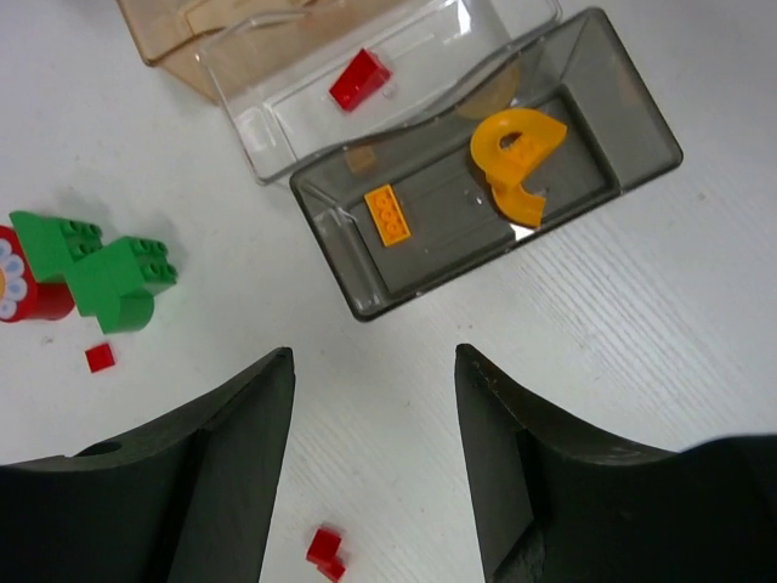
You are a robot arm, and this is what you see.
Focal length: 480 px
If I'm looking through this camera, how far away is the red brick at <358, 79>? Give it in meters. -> The camera is 0.272 m from the red brick at <358, 79>.
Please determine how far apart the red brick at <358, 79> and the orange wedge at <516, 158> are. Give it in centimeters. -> Around 10.0 cm.
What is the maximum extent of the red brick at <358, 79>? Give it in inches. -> Roughly 1.3 in at its longest.
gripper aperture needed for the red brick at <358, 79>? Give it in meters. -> Close to 0.020 m.
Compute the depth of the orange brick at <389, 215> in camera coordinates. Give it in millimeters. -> That's 278 mm.
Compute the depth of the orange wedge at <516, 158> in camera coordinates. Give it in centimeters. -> Close to 25.6 cm.
